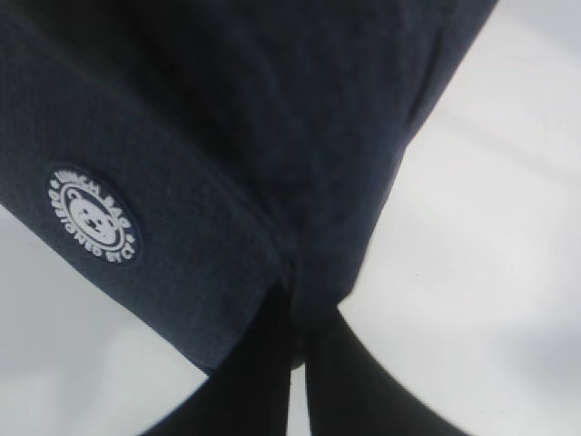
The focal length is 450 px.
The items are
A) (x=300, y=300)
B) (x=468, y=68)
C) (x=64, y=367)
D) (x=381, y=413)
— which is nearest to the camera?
(x=381, y=413)

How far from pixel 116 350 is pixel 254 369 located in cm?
14.1

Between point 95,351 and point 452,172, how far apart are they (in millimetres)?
197

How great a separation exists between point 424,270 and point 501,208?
58 mm

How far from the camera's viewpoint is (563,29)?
284 mm

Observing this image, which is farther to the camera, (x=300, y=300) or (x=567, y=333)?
(x=567, y=333)

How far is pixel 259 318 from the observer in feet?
0.32

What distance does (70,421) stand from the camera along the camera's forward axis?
0.613ft

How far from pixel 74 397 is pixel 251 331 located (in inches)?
5.45

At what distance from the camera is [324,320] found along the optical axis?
97 mm

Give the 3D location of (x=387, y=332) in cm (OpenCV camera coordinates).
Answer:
(4.7, 6.2, 21.6)

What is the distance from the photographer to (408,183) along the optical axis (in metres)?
0.24

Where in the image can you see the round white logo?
[93,217]

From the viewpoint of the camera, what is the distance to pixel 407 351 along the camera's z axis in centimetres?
21.6

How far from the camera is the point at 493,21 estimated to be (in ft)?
0.91

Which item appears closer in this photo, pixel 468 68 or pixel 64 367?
pixel 64 367

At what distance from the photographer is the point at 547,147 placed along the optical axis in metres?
0.26

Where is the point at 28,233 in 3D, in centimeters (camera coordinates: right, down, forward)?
(-11.8, 1.4, 20.4)
